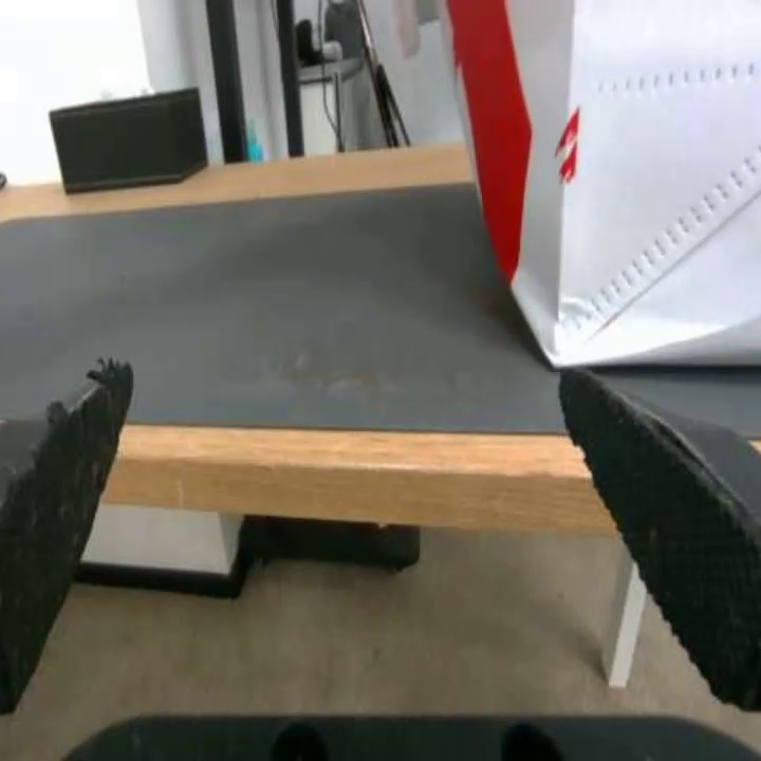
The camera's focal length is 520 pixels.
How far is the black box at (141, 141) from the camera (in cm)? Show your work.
Real size ~ 22.7 cm
Edge pixels: (57, 154), (203, 132)
Apparent size = sqrt((203 - 57)**2 + (154 - 132)**2) = 148 px
Depth = focal length * real size / apparent size = 520 * 22.7 / 148 = 79.8 cm
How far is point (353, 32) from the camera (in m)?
2.585
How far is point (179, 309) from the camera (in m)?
0.390
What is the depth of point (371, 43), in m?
2.691
